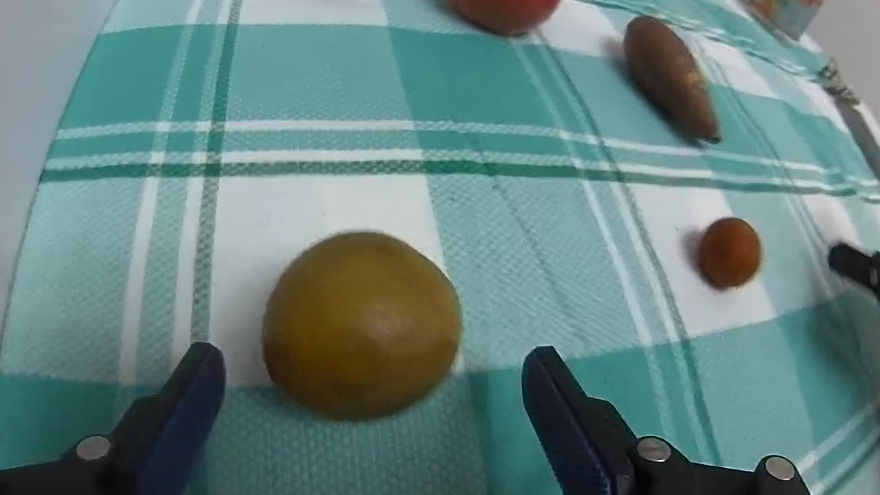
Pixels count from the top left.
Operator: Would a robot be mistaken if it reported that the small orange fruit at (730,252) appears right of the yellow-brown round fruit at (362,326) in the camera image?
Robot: No.
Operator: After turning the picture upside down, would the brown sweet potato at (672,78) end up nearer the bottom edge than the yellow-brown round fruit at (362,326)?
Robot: Yes.
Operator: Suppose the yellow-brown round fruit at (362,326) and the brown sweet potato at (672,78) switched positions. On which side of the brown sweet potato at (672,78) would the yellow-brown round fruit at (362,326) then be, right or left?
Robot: Right.
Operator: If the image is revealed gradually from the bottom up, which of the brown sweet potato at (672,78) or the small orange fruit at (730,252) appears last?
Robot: The brown sweet potato.
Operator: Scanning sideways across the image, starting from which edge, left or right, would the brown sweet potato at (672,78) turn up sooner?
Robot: Right.
